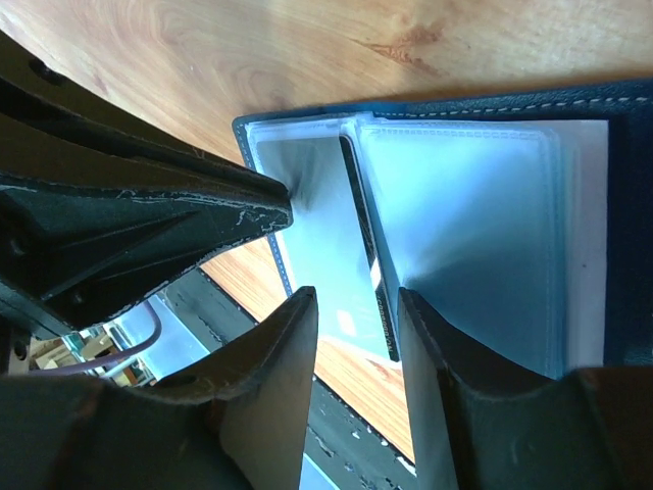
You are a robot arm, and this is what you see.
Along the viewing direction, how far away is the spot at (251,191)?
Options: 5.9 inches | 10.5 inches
5.9 inches
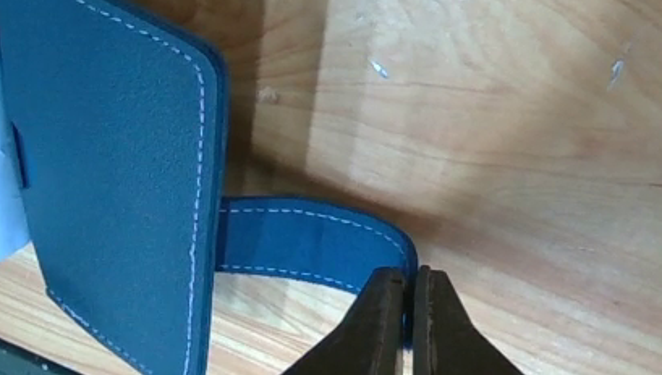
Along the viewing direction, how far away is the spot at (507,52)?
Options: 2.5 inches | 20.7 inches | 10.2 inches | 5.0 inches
5.0 inches
